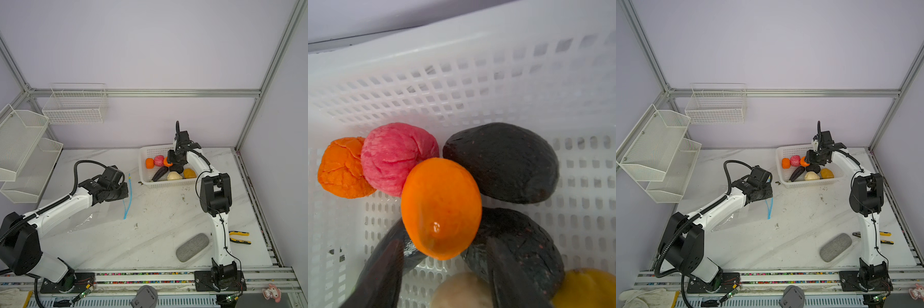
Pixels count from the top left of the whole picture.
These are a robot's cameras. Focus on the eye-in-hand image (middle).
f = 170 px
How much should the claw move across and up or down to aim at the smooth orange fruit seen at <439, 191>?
Left: 0.001 m, up: 0.019 m.
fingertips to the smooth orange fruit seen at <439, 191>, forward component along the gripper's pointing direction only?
0.020 m.
